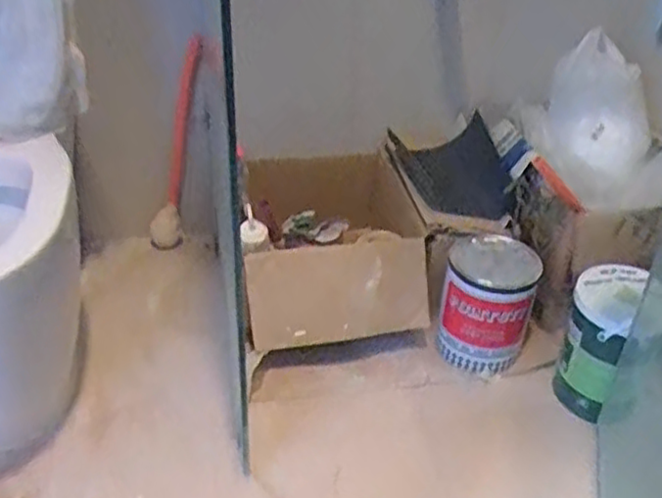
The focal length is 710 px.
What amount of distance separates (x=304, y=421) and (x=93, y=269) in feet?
2.327

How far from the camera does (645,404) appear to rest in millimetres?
1149

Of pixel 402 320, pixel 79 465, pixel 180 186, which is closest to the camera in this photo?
pixel 79 465

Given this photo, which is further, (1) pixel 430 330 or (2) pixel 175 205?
(2) pixel 175 205

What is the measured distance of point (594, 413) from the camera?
3.923ft

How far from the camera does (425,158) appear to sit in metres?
1.584

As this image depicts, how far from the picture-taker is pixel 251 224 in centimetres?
127.8

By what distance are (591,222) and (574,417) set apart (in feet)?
1.128

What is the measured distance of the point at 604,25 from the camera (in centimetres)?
133.6

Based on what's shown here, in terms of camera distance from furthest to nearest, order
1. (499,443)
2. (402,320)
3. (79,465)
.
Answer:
(402,320)
(499,443)
(79,465)

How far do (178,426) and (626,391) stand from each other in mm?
738

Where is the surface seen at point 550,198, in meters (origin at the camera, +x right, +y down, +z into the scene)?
(0.413, -0.095, 1.328)

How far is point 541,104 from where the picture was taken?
1.429 meters

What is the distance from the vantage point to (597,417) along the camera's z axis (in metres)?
1.190

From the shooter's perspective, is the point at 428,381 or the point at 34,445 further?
the point at 428,381

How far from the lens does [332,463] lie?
1.149 meters

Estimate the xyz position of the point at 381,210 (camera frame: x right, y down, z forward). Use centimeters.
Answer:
(11.9, -9.1, 166.3)

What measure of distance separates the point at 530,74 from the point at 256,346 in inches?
30.65

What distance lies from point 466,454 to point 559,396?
0.209 metres

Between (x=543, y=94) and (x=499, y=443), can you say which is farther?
(x=543, y=94)

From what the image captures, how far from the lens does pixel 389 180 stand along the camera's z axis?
162.6 centimetres

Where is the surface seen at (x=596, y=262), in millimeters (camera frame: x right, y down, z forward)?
(486, 24, 1293)

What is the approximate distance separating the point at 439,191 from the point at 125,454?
0.890m
